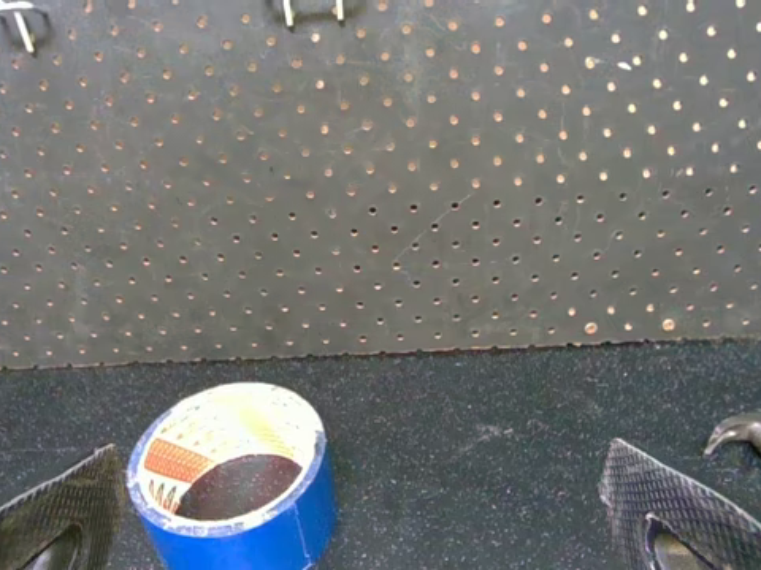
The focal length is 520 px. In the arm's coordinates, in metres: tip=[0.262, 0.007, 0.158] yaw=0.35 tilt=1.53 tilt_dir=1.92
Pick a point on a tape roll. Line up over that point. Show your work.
Tape roll: pixel (230, 485)
Where the gripper would land: below the image
Error right in the image ~ -0.090 m
Error up in the image ~ 0.126 m
Image right, in the arm's axes = (cos(yaw), sin(yaw)) = (cos(0.35), sin(0.35)) = (0.939, 0.343)
Image up, in the arm's axes = (-sin(yaw), cos(yaw)) = (-0.343, 0.939)
Move = error right * image right + error up * image up = -0.090 * (0.939, 0.343) + 0.126 * (-0.343, 0.939) = (-0.128, 0.087) m
Target = tip + move = (0.262, 0.007) + (-0.128, 0.087) = (0.134, 0.094) m
Length of the move = sqrt((-0.128)**2 + 0.087**2) = 0.155 m
Lined up to begin with (within 0.02 m)? 0.155 >= 0.02, so no
